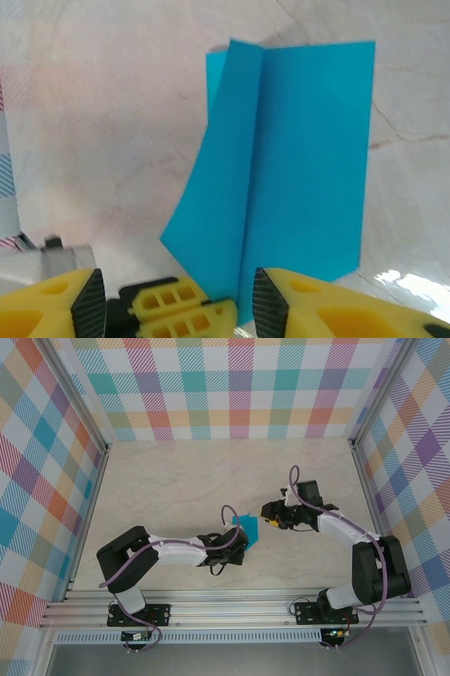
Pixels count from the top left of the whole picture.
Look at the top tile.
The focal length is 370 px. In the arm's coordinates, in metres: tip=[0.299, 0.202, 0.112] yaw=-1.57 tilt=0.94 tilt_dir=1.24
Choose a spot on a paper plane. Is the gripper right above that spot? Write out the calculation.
Paper plane: pixel (300, 156)
Where the gripper would land: (376, 199)
Gap right in the image ≈ -0.037 m
Gap up in the image ≈ 0.012 m
Image right, in the arm's axes = (cos(yaw), sin(yaw)) = (cos(-1.57), sin(-1.57)) = (0.001, -1.000)
Image up, in the arm's axes = (-sin(yaw), cos(yaw)) = (1.000, 0.001)
Move = gap right × image right + gap up × image up = -0.037 × (0.001, -1.000) + 0.012 × (1.000, 0.001) = (0.012, 0.037) m
New position = tip + move = (0.299, 0.202) + (0.012, 0.037) = (0.311, 0.239) m
Length of the move = √(0.012² + 0.037²) = 0.039 m
Lined up (within 0.02 m)? 0.039 ≥ 0.02, so no
